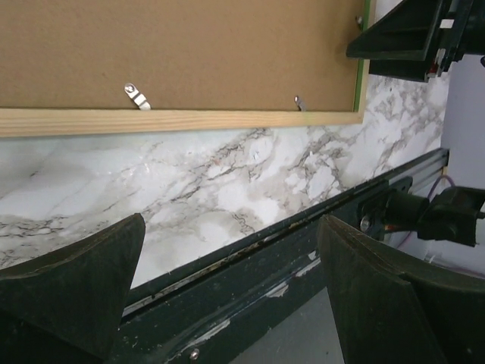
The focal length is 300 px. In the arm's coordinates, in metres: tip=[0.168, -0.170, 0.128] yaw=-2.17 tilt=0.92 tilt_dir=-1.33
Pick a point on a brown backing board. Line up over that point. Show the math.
Brown backing board: at (194, 54)
Going straight down, the gripper lands at: (139, 183)
Error right in the picture ~ 0.051 m
Error up in the picture ~ 0.100 m
Picture right, in the arm's axes = (cos(yaw), sin(yaw)) = (cos(-2.17), sin(-2.17)) = (-0.564, -0.826)
Picture up, in the arm's axes = (-sin(yaw), cos(yaw)) = (0.826, -0.564)
Move = error right * picture right + error up * picture up = 0.051 * (-0.564, -0.826) + 0.100 * (0.826, -0.564) = (0.054, -0.099) m
Goal = tip + move = (0.168, -0.170) + (0.054, -0.099) = (0.222, -0.269) m
Distance to move = sqrt(0.054**2 + (-0.099)**2) = 0.113 m
Lined up to begin with (within 0.02 m)? 0.113 >= 0.02, so no
